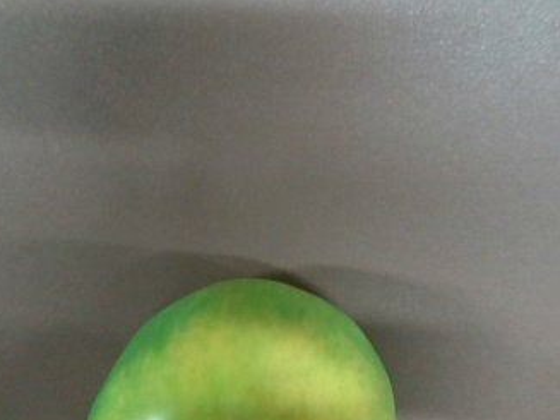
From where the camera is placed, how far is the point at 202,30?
18.0cm

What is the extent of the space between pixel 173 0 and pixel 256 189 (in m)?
0.06

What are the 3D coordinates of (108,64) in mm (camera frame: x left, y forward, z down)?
(47, 184, -40)

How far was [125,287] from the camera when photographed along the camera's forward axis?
0.662 feet

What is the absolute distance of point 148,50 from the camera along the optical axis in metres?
0.18

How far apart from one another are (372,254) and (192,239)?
53 millimetres

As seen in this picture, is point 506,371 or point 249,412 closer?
point 249,412

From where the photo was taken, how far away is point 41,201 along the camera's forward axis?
196 millimetres

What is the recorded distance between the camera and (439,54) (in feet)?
0.58

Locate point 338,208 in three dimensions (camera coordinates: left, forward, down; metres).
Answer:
(-0.017, 0.191, 0.000)

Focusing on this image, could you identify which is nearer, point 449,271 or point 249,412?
point 249,412

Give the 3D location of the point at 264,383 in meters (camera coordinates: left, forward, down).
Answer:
(0.003, 0.147, 0.039)

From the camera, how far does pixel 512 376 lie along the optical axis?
0.659ft

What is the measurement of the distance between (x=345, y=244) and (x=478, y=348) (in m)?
0.05

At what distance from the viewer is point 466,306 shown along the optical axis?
0.20 meters

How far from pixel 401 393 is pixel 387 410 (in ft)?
0.14

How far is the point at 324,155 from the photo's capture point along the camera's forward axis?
187mm

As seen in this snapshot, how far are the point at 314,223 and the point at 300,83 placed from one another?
1.57 inches

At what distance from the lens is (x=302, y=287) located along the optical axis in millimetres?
198

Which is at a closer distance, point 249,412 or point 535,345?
point 249,412
